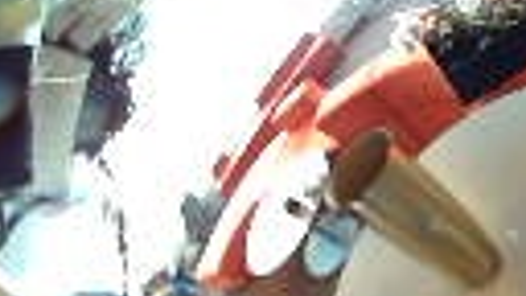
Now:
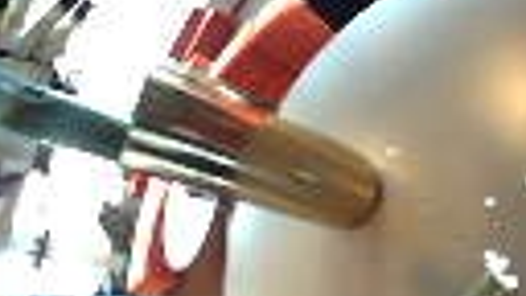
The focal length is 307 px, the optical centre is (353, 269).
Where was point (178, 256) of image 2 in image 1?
[260, 263]
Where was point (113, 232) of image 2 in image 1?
[191, 222]
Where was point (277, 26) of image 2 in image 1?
[399, 76]
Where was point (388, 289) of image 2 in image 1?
out of view
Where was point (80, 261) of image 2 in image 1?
[155, 238]
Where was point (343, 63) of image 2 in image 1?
[476, 143]
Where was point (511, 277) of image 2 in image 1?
out of view
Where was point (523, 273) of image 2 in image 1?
out of view
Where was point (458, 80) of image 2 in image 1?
out of view
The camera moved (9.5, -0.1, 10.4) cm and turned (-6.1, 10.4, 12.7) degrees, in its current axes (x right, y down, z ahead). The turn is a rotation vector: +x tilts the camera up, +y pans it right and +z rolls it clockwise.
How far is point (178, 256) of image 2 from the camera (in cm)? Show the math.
In image 1: (260, 263)
Lens distortion: too large to triangulate
Depth ≈ 163.8 cm
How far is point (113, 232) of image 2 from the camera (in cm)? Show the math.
In image 1: (191, 222)
Lens distortion: too large to triangulate
Depth ≈ 376.0 cm
